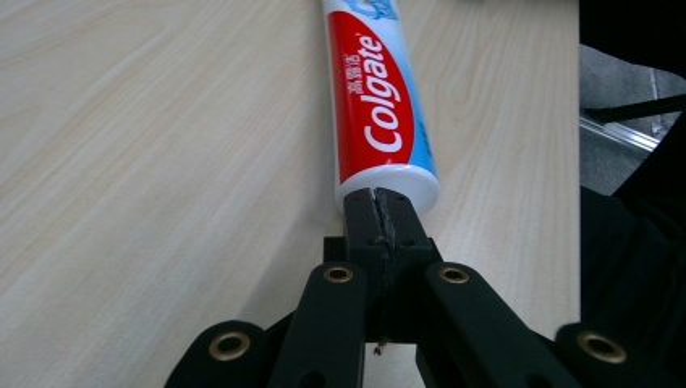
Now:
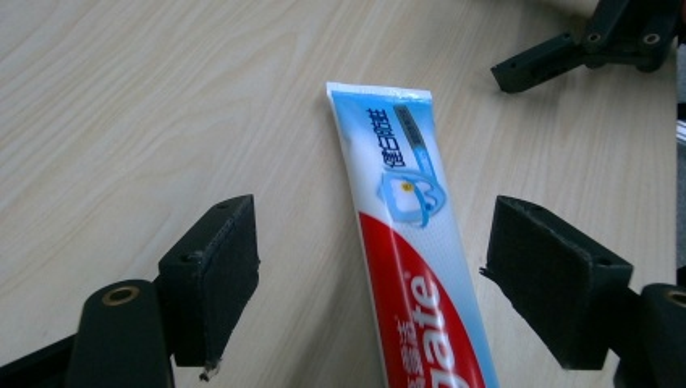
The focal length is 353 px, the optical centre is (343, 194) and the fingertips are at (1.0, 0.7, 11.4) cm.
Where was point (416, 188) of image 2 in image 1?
[374, 4]
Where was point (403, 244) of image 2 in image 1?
[358, 21]
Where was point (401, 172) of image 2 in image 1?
out of view
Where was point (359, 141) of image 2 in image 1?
out of view
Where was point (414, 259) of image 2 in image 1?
[366, 29]
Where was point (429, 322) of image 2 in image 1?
[371, 56]
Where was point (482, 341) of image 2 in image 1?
[412, 85]
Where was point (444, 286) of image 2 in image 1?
[386, 44]
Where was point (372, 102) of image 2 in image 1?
out of view
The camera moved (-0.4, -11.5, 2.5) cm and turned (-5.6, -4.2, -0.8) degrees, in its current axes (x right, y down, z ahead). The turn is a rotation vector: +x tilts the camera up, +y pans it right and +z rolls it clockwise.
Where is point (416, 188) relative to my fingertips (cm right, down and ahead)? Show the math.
In image 1: (374, 4)
Lens distortion: small
Corrected for the turn = (374, 4) rotated by (5.6, 4.2, 0.8) degrees = (406, -45)
Parallax in y = -45 − 188 = -233 px
Pixels from centre = -45 − 194 = -239 px
Depth = (focal length × move down − pixels from centre × move ahead) ÷ parallax = (353 × (-11.5) − (-239) × 2.5) ÷ (-233) = (-4059.5 − (-597.5)) ÷ (-233) = -3462 ÷ (-233) = 14.9 cm
Right of the camera = (x − centre x) × depth ÷ focal length = (416 − 343) × 14.9 ÷ 353 = 3.1 cm
Down from the camera = (y − centre y) × depth ÷ focal length = (188 − 194) × 14.9 ÷ 353 = -0.3 cm
From the fingertips = (right, down, depth) − fingertips = (3.1, -0.3, 14.9) − (1.0, 0.7, 11.4) = (2.1, -1.0, 3.5) cm
Is that point where the fingertips would close? no
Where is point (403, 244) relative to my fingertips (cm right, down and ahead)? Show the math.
In image 1: (358, 21)
Lens distortion: small
Corrected for the turn = (358, 21) rotated by (5.6, 4.2, 0.8) degrees = (388, -25)
Parallax in y = -25 − 244 = -269 px
Pixels from centre = -25 − 194 = -219 px
Depth = (focal length × move down − pixels from centre × move ahead) ÷ parallax = (353 × (-11.5) − (-219) × 2.5) ÷ (-269) = (-4059.5 − (-547.5)) ÷ (-269) = -3512 ÷ (-269) = 13.1 cm
Right of the camera = (x − centre x) × depth ÷ focal length = (403 − 343) × 13.1 ÷ 353 = 2.2 cm
Down from the camera = (y − centre y) × depth ÷ focal length = (244 − 194) × 13.1 ÷ 353 = 1.9 cm
From the fingertips = (right, down, depth) − fingertips = (2.2, 1.9, 13.1) − (1.0, 0.7, 11.4) = (1.2, 1.2, 1.7) cm
Is that point where the fingertips would close? maybe
